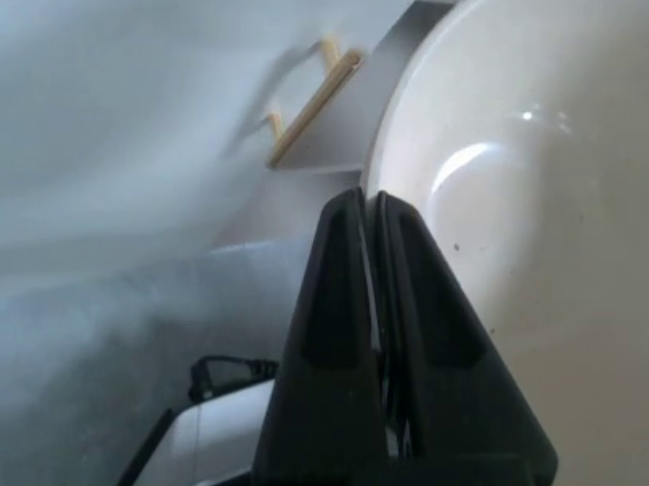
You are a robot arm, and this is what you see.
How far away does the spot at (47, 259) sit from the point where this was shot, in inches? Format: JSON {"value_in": 24.1}
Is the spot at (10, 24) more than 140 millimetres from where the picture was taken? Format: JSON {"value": true}
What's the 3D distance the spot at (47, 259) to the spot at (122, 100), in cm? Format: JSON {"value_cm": 36.7}
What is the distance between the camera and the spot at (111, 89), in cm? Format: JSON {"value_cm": 30.9}
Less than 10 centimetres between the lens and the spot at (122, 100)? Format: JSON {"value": false}
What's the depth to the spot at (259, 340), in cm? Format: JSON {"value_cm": 95.9}
